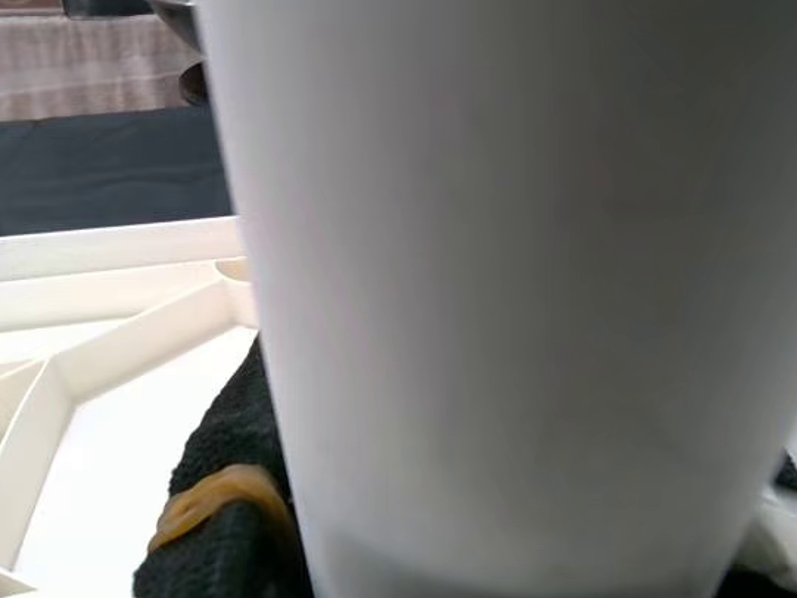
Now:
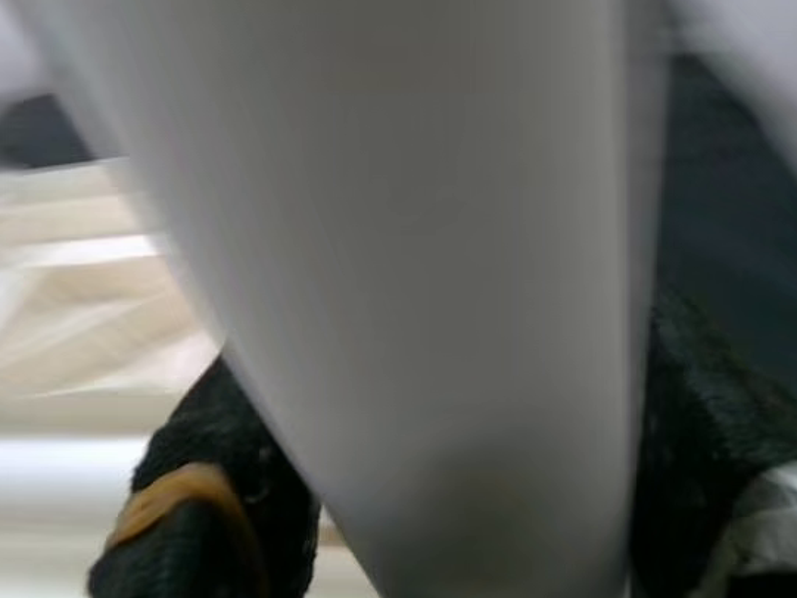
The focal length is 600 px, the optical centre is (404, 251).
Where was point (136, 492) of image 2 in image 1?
on the gripper
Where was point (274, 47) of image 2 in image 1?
out of view
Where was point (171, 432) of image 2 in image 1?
on the gripper
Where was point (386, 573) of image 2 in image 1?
on the gripper
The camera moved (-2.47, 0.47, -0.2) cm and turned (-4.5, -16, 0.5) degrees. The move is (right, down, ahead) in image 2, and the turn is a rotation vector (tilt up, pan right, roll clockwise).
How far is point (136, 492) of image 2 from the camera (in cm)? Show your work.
In image 1: it moves with the camera, so can't triangulate
Depth ≈ 5.9 cm
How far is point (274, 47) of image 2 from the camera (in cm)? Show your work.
In image 1: out of view, so can't triangulate
Depth ≈ 4.7 cm
